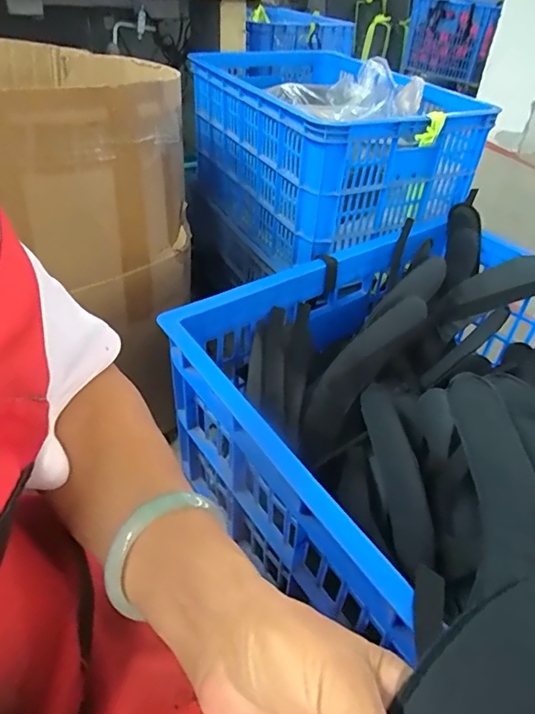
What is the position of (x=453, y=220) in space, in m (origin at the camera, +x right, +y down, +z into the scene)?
(0.335, -0.247, 0.849)

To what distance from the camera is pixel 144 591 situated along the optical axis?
27.0cm

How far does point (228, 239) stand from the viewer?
1.110 meters

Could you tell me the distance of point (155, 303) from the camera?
2.636 feet

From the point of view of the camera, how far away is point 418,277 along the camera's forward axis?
80.4 cm

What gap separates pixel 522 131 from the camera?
2235 millimetres

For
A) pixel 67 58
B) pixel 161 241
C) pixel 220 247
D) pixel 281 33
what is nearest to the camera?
pixel 161 241

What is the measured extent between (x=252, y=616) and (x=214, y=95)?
1009 mm

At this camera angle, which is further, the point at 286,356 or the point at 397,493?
the point at 286,356

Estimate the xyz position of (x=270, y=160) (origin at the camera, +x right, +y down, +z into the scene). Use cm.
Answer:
(0.5, -36.4, 86.8)

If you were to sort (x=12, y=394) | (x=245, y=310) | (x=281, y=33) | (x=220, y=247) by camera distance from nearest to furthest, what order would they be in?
(x=12, y=394) < (x=245, y=310) < (x=220, y=247) < (x=281, y=33)

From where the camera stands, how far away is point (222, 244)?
1177 millimetres

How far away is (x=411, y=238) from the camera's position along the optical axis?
2.893 ft

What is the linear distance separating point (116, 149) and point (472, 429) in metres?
0.580

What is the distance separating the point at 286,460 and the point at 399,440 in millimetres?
230

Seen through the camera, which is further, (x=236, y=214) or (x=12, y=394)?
(x=236, y=214)

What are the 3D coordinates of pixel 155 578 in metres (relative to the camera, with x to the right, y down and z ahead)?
(-0.057, 0.112, 0.268)

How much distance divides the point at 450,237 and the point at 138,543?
0.778 m

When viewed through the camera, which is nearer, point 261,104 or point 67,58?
point 261,104

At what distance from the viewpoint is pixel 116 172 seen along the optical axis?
2.113 feet

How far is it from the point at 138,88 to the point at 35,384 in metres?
0.586

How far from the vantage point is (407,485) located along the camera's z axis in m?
0.632

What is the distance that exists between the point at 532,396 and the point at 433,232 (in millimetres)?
345
